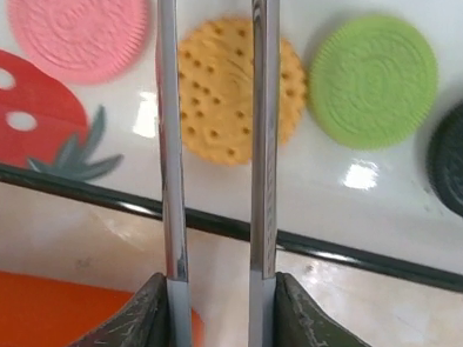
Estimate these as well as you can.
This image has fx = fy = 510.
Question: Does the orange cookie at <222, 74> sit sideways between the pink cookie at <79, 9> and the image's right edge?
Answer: Yes

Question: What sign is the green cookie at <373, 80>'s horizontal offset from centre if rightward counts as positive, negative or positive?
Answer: Positive

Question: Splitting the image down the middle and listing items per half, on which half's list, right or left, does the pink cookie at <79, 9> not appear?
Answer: Right

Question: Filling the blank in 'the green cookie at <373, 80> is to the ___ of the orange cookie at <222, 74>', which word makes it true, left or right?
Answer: Right

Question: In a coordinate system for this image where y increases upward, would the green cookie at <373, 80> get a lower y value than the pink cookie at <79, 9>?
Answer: Yes

